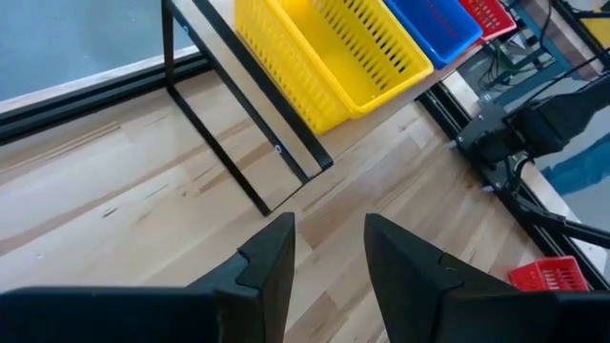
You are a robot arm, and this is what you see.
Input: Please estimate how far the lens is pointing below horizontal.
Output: approx. 56 degrees
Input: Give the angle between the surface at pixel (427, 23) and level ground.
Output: approx. 32 degrees
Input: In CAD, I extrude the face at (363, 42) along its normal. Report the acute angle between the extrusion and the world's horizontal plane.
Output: approx. 12 degrees
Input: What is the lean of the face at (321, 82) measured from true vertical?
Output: approx. 10 degrees
